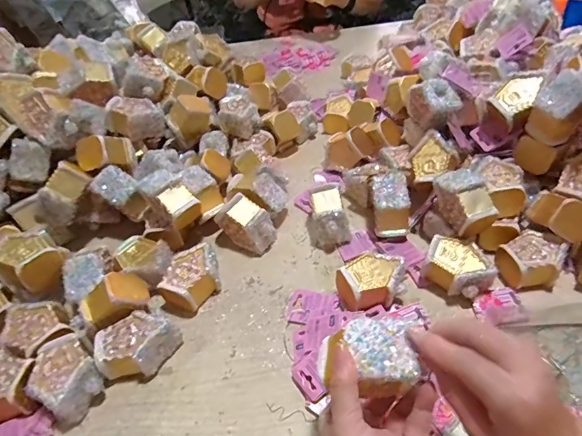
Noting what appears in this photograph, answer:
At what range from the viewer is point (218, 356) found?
48.5cm

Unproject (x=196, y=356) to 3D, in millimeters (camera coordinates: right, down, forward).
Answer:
(-111, 166, 491)

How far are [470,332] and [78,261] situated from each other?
0.471 metres

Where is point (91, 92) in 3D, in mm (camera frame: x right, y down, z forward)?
(-315, -199, 668)

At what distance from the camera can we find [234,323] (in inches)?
20.26

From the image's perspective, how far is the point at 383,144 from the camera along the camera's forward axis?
2.134 ft

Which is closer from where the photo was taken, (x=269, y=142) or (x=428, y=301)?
(x=428, y=301)

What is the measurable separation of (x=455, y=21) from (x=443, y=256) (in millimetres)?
532

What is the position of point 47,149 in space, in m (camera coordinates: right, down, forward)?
(-0.351, -0.100, 0.617)

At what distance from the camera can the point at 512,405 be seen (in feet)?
0.761

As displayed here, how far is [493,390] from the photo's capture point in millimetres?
240

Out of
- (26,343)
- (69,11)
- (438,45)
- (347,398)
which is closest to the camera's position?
(347,398)

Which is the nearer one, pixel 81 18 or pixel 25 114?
pixel 25 114

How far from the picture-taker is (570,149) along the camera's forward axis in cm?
50.2

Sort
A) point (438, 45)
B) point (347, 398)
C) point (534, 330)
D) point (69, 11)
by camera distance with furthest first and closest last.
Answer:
point (69, 11)
point (438, 45)
point (534, 330)
point (347, 398)

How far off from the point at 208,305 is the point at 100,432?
0.174 m

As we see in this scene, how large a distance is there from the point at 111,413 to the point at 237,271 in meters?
0.216

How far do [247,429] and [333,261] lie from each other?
0.767 feet

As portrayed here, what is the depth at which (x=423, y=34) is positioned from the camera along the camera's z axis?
2.573 feet

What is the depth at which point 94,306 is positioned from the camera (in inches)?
19.65

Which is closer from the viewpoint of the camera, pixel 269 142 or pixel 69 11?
pixel 269 142

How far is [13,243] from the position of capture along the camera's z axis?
530mm

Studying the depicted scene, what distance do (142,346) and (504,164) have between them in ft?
1.634
